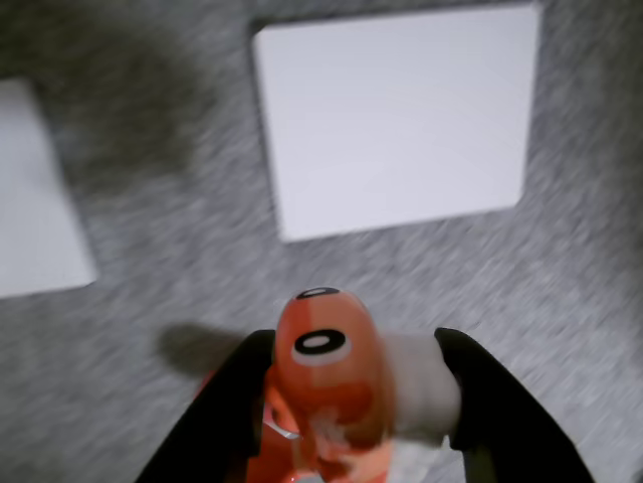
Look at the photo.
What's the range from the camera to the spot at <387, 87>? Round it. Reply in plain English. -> The spot at <387, 87> sits 6 inches from the camera.
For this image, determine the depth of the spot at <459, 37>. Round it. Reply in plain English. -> The spot at <459, 37> lies at roughly 5 inches from the camera.
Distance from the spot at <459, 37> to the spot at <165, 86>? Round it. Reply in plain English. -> The estimated distance from the spot at <459, 37> to the spot at <165, 86> is 7 inches.
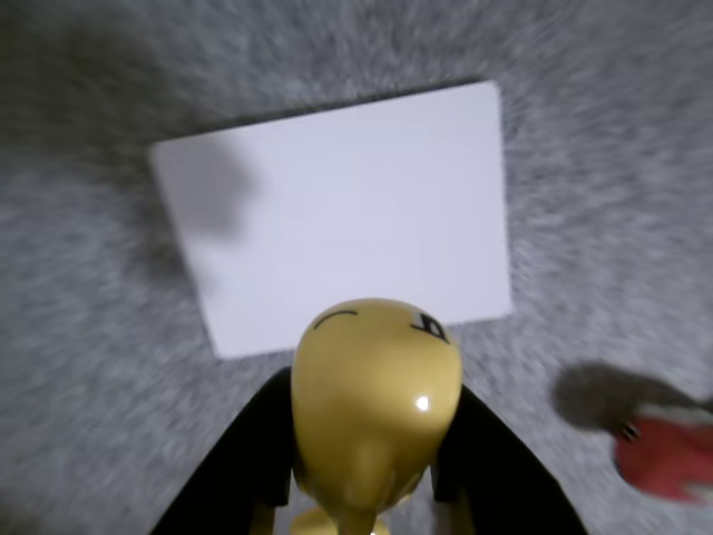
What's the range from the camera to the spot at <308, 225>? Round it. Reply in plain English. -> The spot at <308, 225> sits 7 inches from the camera.
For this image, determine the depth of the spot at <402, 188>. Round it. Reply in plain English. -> The spot at <402, 188> lies at roughly 7 inches from the camera.
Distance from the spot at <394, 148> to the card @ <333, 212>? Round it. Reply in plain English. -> The estimated distance from the spot at <394, 148> to the card @ <333, 212> is 2 inches.
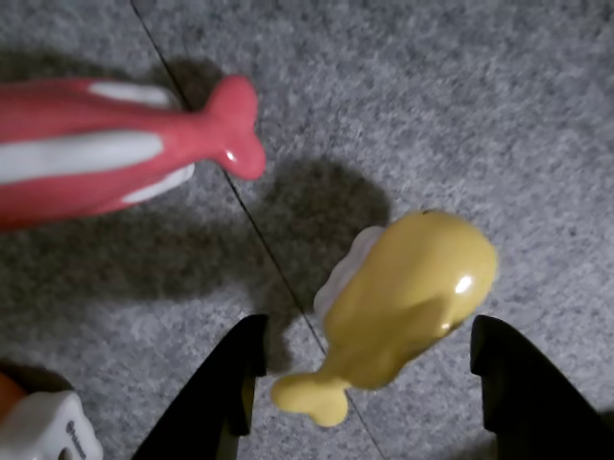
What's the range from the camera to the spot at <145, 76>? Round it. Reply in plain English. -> The spot at <145, 76> sits 4 inches from the camera.
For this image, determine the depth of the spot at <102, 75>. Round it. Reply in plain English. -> The spot at <102, 75> lies at roughly 4 inches from the camera.
